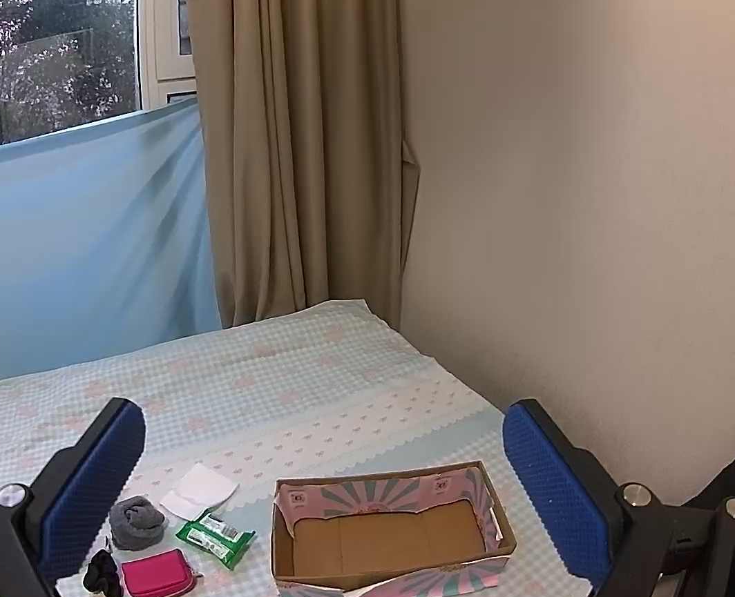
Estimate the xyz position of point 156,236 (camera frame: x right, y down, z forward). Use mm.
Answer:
(-577, -168, 1057)

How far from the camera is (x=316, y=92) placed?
0.846 metres

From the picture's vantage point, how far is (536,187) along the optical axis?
77.7cm

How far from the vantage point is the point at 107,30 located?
72.8cm

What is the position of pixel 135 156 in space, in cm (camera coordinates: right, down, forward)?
(-58.9, -36.4, 92.9)

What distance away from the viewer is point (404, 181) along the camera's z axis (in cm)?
112.1

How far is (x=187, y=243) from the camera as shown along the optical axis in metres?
1.116

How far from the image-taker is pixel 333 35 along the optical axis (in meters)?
0.814

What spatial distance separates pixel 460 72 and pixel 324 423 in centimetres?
80.4

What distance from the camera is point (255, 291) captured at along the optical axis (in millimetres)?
1096

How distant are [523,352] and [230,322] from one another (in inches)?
30.34

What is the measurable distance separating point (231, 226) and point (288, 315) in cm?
27.2

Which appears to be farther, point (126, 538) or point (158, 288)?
point (158, 288)

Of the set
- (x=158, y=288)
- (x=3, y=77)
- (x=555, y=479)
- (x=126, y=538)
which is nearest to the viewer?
(x=555, y=479)

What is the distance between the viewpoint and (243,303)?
1093 mm

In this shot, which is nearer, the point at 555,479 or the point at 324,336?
the point at 555,479

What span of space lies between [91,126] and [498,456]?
3.848ft

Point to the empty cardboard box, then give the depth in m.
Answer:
[393,542], 0.562 m
